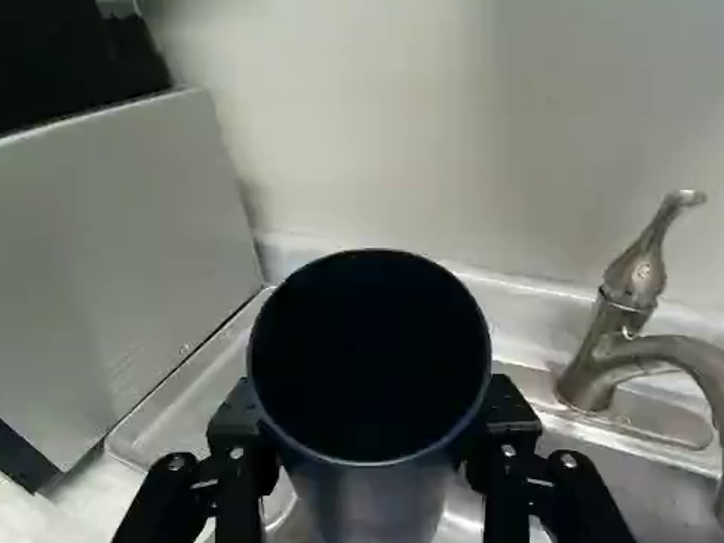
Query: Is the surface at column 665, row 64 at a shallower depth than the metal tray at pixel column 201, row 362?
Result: Yep
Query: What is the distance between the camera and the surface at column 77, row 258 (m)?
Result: About 0.331 meters
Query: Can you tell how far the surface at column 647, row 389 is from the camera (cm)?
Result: About 41.1 centimeters
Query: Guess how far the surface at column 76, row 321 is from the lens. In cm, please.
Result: About 33.7 centimeters
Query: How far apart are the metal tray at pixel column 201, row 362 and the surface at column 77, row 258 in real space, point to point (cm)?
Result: About 20.4 centimeters
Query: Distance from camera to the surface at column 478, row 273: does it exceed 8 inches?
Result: Yep
